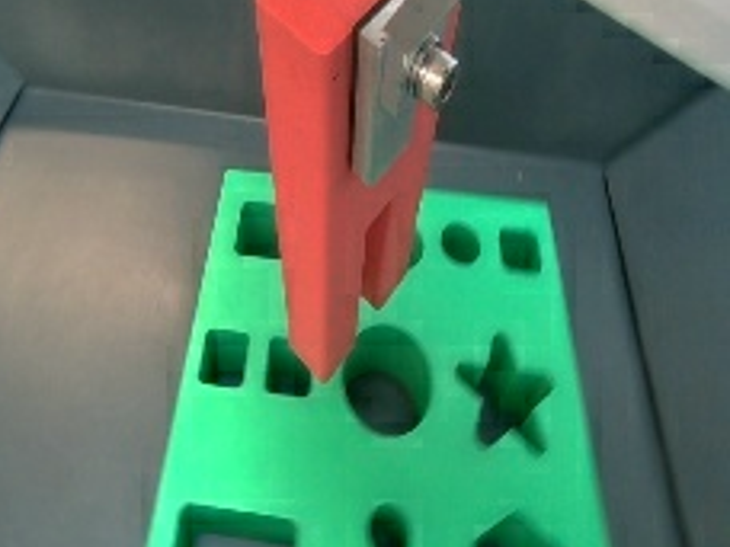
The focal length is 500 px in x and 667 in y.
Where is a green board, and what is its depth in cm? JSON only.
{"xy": [443, 475], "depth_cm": 26.2}
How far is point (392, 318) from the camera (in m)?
0.30
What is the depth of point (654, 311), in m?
0.34
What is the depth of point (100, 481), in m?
0.31
